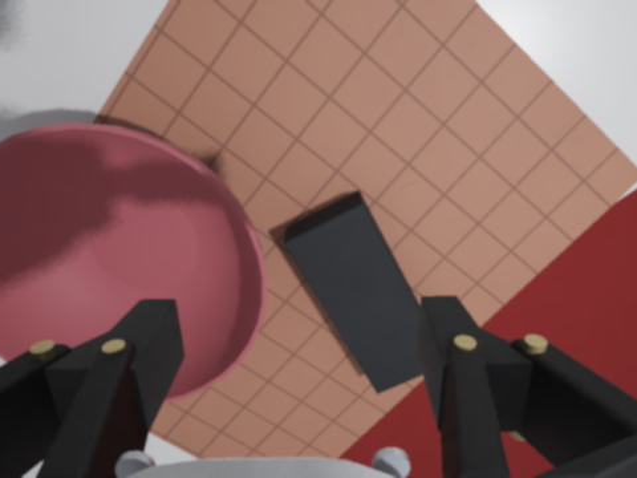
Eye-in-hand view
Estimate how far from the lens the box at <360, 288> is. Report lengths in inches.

13.1 in

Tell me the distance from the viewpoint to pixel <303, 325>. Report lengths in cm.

38.2 cm

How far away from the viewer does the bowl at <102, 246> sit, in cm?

35.2 cm

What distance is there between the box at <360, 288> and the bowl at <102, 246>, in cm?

18.7 cm

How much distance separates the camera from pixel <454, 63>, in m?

0.303 m

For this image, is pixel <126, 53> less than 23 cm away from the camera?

Nope

